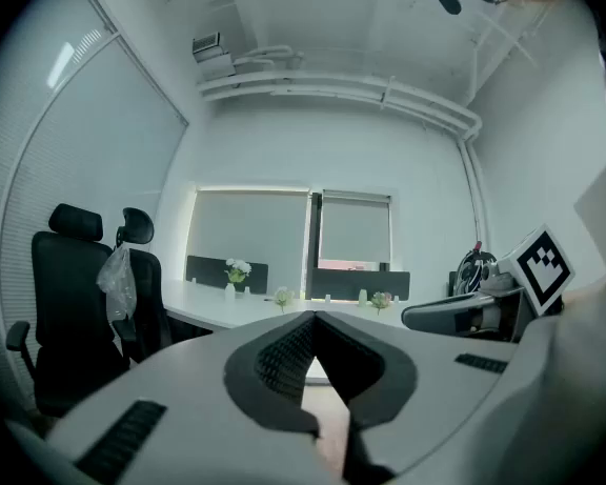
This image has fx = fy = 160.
Input: what is distance of the spot at pixel column 334, row 123 to the camera
Answer in feet.
Output: 4.8 ft.
Input: what is distance of the spot at pixel column 264, row 142 to the camera
Answer in feet.
Output: 4.8 ft.
Input: what is distance of the spot at pixel column 366, row 180 to the camera
Answer in feet.
Output: 4.4 ft.
Input: what is distance of the spot at pixel column 374, row 277 to the camera
Answer in feet.
Output: 3.8 ft.
Input: what is distance of the spot at pixel column 413, row 129 to the camera
Answer in feet.
Output: 4.6 ft.
Input: what is distance of the spot at pixel column 394, row 273 to the camera
Answer in feet.
Output: 3.7 ft.
Input: Give me the depth of the spot at pixel column 314, row 245. Answer in feet.
Output: 5.0 ft.
Input: Could you work out the distance between the spot at pixel column 413, row 129 and the spot at pixel column 366, row 180 (feet)?
Output: 3.5 ft.
